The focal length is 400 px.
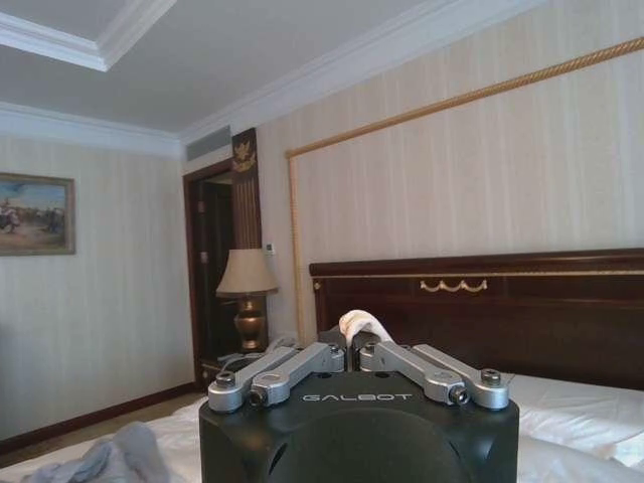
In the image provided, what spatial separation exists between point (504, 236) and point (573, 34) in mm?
888

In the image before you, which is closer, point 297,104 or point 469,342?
point 469,342

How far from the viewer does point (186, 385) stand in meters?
3.71

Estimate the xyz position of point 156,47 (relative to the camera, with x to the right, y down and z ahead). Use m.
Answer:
(-0.965, -1.148, 2.262)

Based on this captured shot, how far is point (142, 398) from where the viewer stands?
3408mm

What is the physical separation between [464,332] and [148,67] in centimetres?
243.0

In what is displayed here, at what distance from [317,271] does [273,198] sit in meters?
0.71

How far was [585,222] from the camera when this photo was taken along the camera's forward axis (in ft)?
5.35

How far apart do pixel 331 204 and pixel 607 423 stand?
5.768ft

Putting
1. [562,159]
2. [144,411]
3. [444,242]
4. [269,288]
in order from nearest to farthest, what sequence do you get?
1. [562,159]
2. [444,242]
3. [269,288]
4. [144,411]

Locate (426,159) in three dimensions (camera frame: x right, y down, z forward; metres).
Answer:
(0.539, -0.464, 2.096)

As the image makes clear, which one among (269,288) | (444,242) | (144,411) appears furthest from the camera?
(144,411)

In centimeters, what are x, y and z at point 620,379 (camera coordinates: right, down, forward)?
(115.1, 51.7, 153.1)

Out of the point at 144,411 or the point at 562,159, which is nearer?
the point at 562,159

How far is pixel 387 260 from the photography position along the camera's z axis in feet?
7.25

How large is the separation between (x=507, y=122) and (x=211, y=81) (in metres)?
1.95

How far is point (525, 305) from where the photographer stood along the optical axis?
5.729 feet

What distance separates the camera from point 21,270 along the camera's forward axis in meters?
2.86

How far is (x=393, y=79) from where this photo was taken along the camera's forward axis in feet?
7.26

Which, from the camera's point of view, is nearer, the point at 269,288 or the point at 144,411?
the point at 269,288

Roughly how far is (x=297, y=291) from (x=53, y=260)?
191.5 centimetres

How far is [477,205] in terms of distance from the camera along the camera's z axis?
1.92 m

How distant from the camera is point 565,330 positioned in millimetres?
1647
